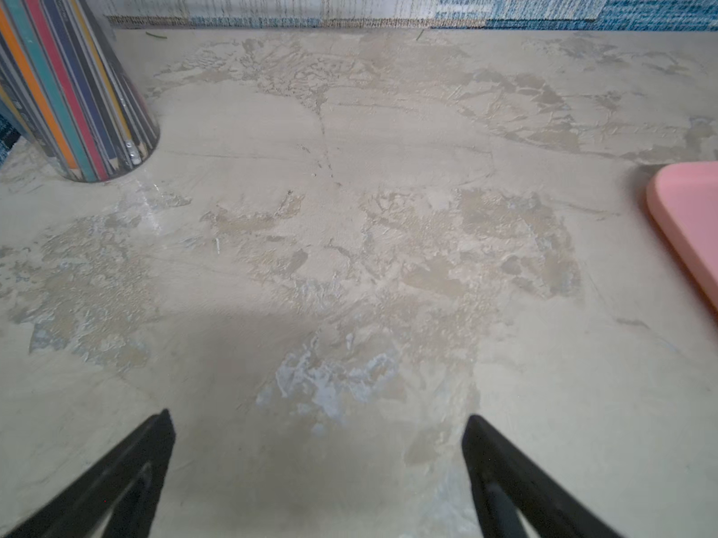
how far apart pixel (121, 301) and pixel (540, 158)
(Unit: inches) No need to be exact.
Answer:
13 inches
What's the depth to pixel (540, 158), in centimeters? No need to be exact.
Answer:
26 centimeters
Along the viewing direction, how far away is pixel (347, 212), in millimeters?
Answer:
217 millimeters
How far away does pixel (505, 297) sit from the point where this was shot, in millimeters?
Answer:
202 millimeters
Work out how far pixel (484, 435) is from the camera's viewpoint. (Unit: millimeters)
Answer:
91 millimeters
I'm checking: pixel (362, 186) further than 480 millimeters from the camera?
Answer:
no
